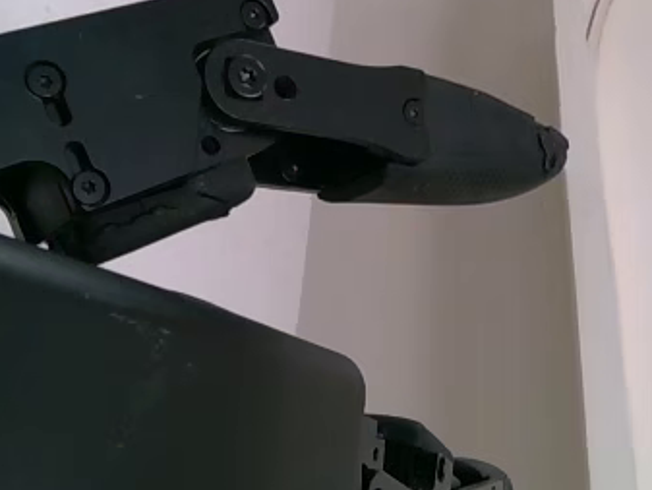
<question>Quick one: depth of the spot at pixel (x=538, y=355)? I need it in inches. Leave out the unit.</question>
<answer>35.3</answer>
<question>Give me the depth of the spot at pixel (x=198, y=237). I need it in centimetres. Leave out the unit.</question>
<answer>52.4</answer>
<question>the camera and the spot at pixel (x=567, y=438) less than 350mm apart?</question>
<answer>no</answer>
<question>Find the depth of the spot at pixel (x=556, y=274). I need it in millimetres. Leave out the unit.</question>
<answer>920</answer>
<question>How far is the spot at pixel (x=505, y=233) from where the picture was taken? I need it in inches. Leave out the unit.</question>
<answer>37.7</answer>
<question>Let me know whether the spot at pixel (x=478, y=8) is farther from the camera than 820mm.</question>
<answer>yes</answer>
